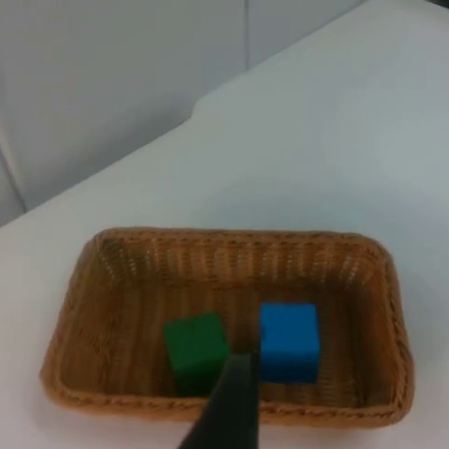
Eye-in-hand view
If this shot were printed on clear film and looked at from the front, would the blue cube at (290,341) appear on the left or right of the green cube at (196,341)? right
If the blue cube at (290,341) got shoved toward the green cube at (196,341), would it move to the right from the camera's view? no
